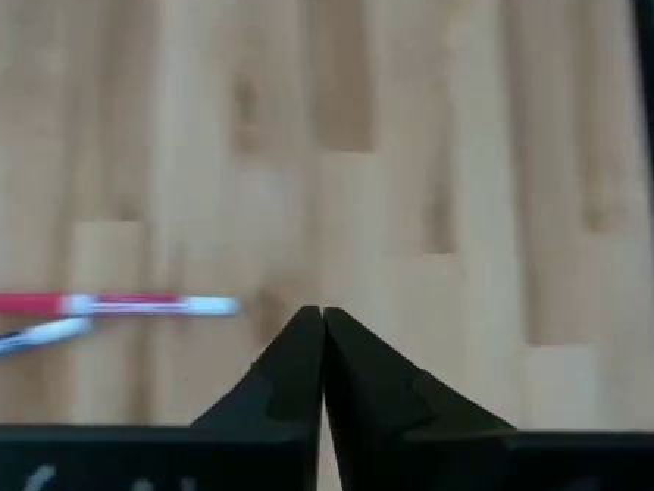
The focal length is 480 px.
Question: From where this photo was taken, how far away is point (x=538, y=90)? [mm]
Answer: Depth: 315mm.

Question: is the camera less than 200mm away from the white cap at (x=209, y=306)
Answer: No.

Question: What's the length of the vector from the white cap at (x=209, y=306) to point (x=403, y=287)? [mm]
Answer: 112mm or so.

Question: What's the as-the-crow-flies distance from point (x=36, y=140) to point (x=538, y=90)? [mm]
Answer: Straight line: 307mm.

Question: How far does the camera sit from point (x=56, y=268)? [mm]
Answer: Its depth is about 249mm.

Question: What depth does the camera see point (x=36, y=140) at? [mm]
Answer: Close to 255mm.

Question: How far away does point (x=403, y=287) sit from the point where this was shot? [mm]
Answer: I'd say 283mm.

